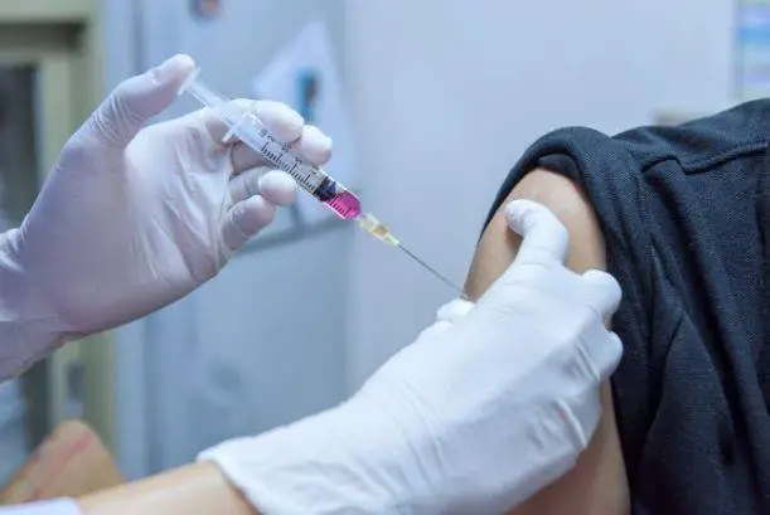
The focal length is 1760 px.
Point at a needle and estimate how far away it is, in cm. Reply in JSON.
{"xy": [432, 271], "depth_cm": 73.4}
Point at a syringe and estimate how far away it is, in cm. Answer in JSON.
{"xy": [296, 165], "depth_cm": 68.9}
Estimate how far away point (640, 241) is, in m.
0.617
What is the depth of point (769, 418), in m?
0.615
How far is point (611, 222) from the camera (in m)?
0.617
